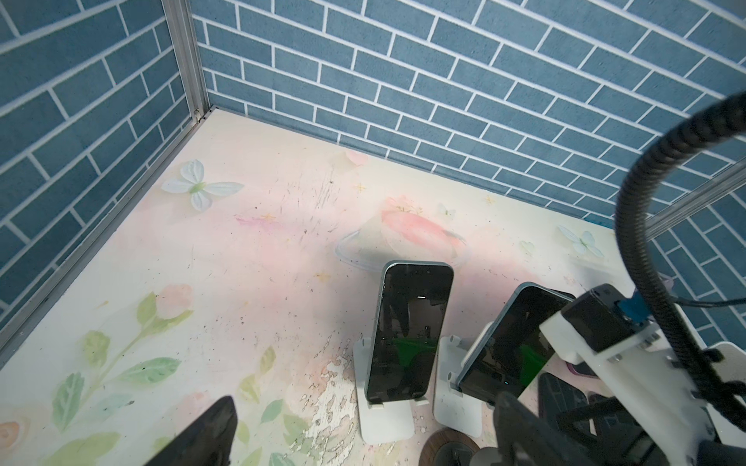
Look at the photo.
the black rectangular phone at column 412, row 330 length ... 147 millimeters
